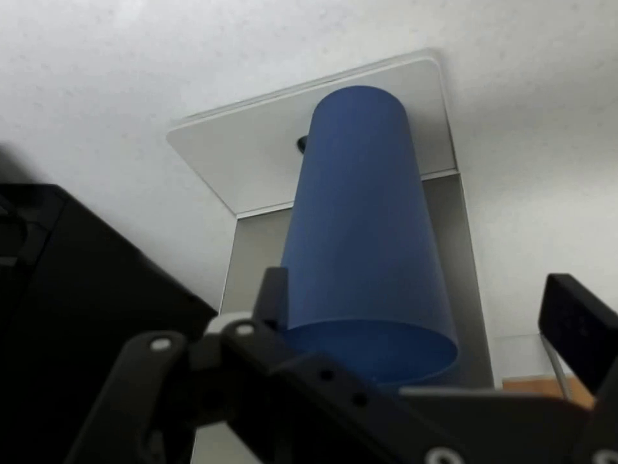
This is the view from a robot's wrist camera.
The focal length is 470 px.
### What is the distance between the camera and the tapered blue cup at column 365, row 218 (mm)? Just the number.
209

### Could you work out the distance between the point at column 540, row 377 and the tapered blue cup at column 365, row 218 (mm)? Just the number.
540

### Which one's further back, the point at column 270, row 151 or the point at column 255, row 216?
point at column 255, row 216

